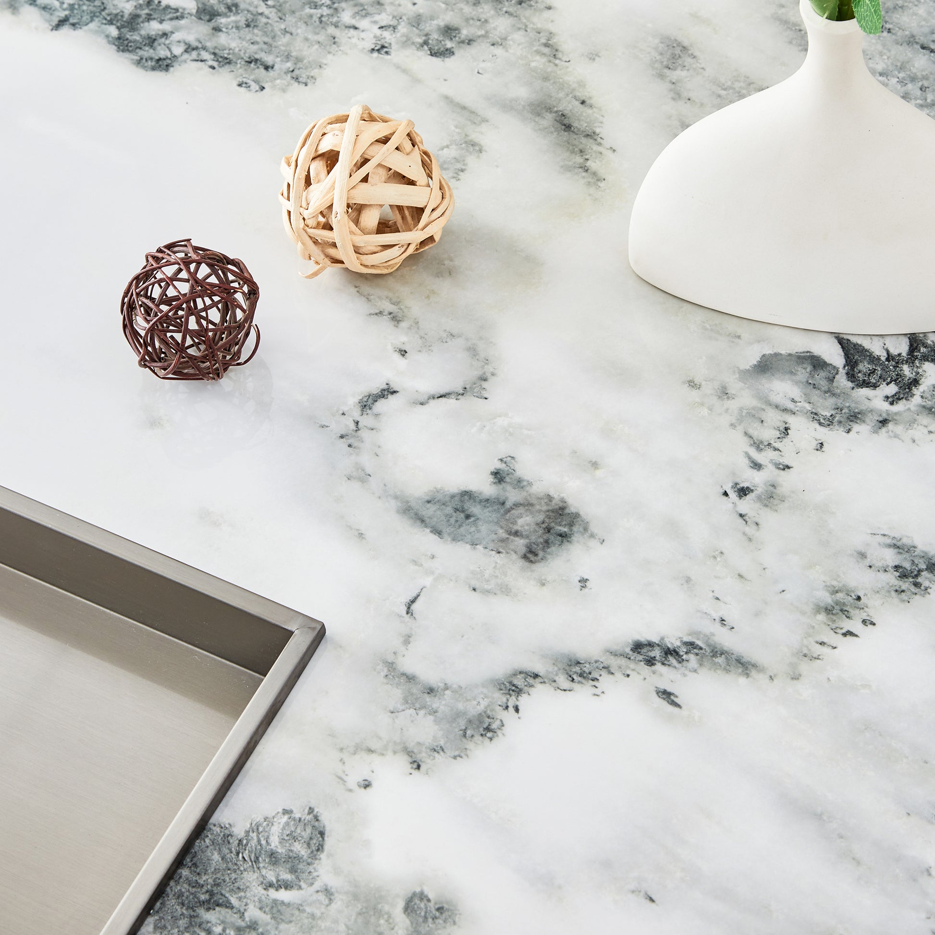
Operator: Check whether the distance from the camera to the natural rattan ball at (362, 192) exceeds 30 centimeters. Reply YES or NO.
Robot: YES
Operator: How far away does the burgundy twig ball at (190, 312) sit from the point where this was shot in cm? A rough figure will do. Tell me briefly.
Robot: Estimated at 59 centimeters.
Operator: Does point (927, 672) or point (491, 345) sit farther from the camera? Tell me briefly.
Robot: That's point (491, 345).
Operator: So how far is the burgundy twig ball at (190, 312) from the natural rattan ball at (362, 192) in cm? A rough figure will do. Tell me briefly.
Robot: Close to 9 centimeters.
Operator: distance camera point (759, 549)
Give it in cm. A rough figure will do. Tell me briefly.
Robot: That's 58 centimeters.
